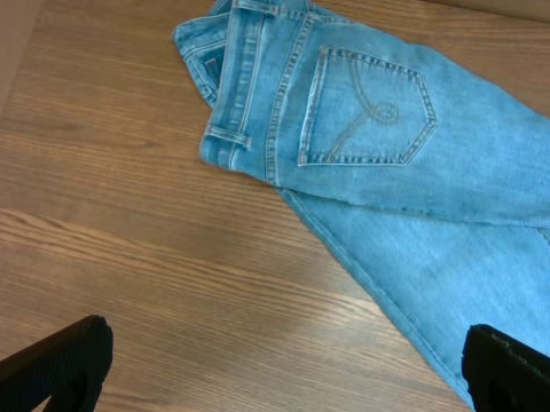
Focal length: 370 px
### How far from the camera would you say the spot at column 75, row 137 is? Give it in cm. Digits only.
47.5

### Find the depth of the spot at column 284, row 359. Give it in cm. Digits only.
41.0

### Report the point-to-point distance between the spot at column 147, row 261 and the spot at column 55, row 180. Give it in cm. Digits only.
15.8

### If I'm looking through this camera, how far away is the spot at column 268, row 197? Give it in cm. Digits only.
44.0

